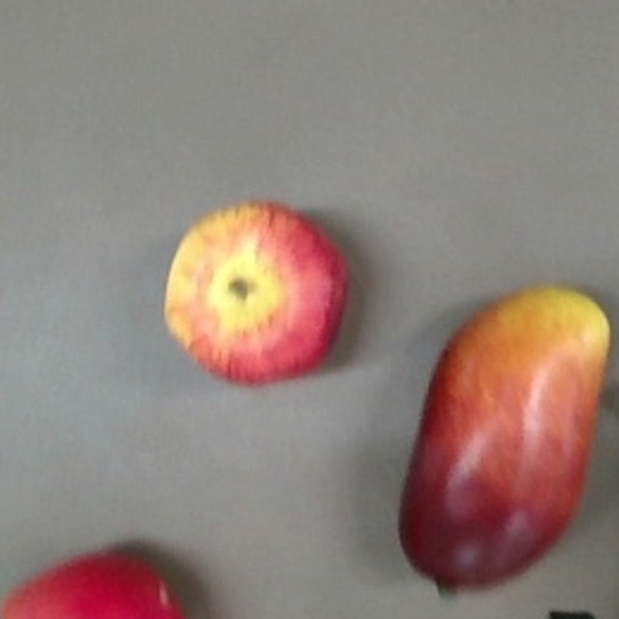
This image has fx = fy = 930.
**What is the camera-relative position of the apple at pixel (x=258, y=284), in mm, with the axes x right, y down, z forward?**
[-26, -10, 333]

